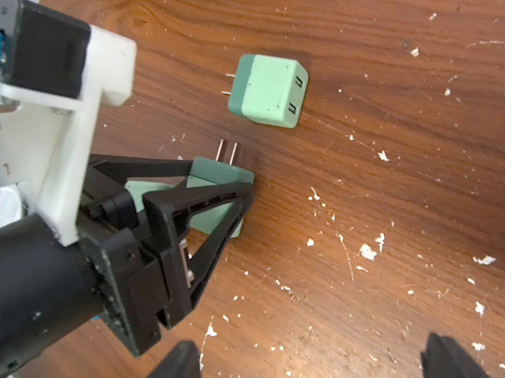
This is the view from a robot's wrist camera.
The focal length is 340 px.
the teal plug seen at (271, 78) forward separation from fingertips along the approach axis (m) = 0.184
the teal plug seen at (271, 78) vertical displacement from gripper boresight, wrist camera (m) = up by 0.029
left or right from the fingertips to the teal plug seen at (271, 78) = left
